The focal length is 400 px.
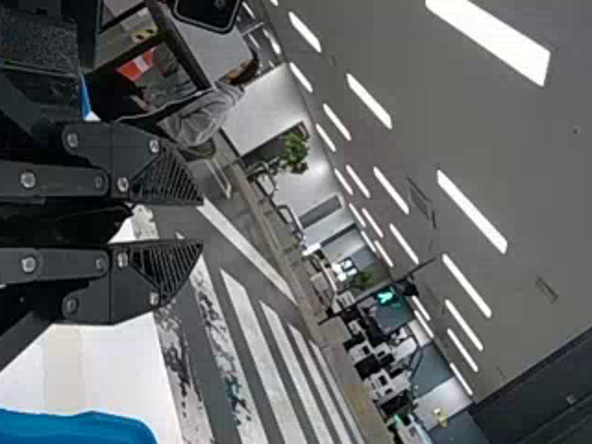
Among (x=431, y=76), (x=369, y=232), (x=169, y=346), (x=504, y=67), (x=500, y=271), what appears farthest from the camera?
(x=369, y=232)

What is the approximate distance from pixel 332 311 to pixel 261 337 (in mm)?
3717

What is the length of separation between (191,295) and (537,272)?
3298mm

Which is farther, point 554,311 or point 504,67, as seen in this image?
point 554,311

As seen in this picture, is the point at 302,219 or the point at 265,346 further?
the point at 302,219

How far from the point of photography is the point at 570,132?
236.6 centimetres

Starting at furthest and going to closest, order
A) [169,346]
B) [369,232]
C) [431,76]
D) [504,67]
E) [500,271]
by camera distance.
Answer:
[369,232]
[500,271]
[431,76]
[504,67]
[169,346]

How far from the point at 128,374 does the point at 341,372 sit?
703.7 cm

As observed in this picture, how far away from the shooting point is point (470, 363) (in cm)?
830.9

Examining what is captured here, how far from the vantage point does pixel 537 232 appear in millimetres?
3414

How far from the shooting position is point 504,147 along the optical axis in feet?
10.458

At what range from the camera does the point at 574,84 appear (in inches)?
84.69

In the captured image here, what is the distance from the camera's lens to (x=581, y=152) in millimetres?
2370

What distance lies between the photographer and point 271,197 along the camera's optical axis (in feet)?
24.641

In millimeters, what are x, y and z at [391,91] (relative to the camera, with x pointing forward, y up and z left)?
(4775, 1581, -1157)

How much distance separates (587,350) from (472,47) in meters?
2.359

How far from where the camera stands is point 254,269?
5471mm

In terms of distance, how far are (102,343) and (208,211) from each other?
448.7 centimetres

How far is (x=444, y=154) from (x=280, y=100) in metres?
3.552

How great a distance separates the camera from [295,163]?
7.246 meters

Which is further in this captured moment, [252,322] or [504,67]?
[252,322]

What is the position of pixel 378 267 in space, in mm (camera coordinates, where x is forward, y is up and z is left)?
(7633, -871, -1590)

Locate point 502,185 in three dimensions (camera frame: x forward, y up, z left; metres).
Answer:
(3.550, 0.333, -1.900)
